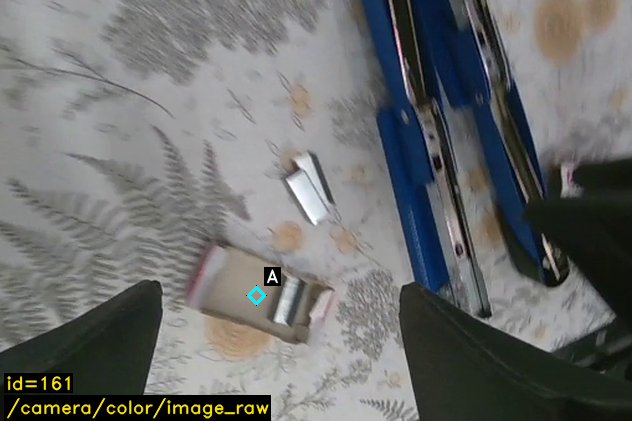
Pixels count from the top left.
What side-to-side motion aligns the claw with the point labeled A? 0.6 in to the left to line up with the point labeled A.
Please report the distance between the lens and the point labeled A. Around 11.0 in.
